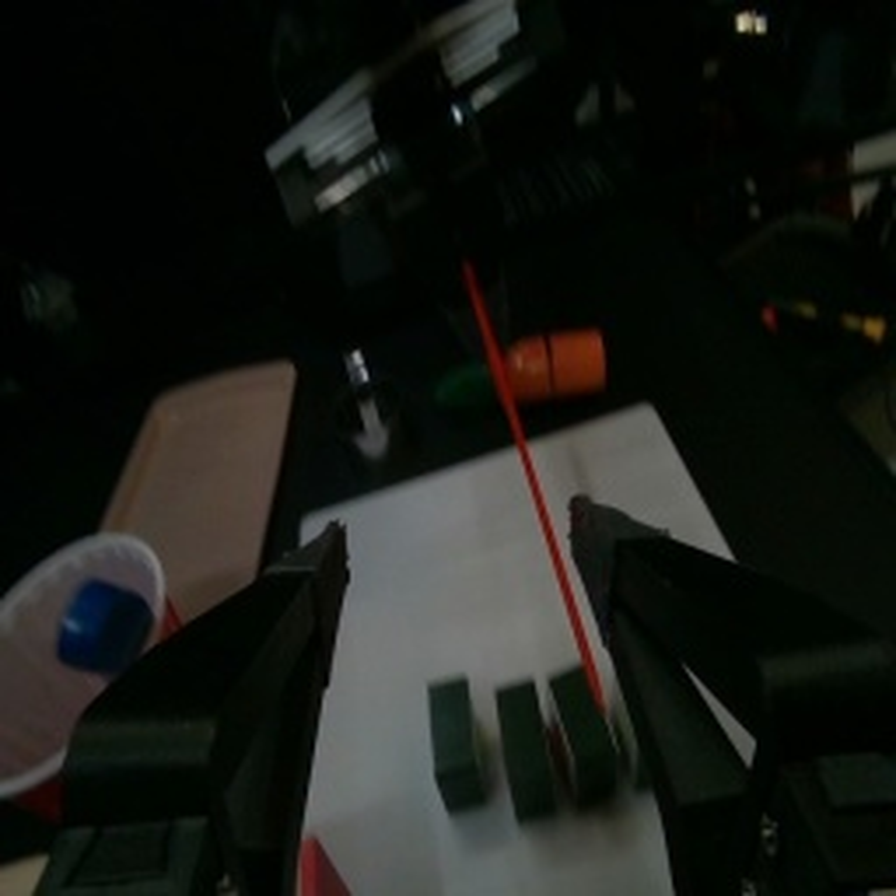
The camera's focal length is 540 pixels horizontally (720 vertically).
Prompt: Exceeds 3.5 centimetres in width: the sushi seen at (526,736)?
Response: no

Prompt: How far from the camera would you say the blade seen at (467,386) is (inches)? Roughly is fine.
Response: 17 inches

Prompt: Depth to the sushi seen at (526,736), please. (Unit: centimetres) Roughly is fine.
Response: 24 centimetres

